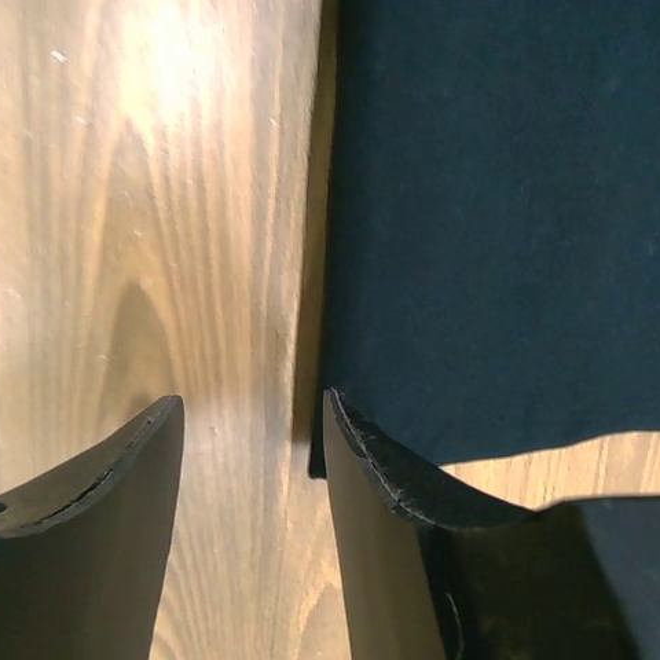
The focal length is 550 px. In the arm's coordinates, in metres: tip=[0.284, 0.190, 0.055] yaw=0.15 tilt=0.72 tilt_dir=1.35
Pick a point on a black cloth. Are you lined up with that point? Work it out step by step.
Black cloth: pixel (517, 248)
Going straight down, the gripper lands at: (226, 373)
Error right in the picture ≈ 0.104 m
Error up in the picture ≈ 0.038 m
Picture right, in the arm's axes = (cos(yaw), sin(yaw)) = (cos(0.15), sin(0.15)) = (0.989, 0.149)
Picture up, in the arm's axes = (-sin(yaw), cos(yaw)) = (-0.149, 0.989)
Move = error right × picture right + error up × picture up = 0.104 × (0.989, 0.149) + 0.038 × (-0.149, 0.989) = (0.097, 0.053) m
Target = tip + move = (0.284, 0.190) + (0.097, 0.053) = (0.381, 0.243) m
Length of the move = √(0.097² + 0.053²) = 0.111 m
Lined up (within 0.02 m)? 0.111 ≥ 0.02, so no
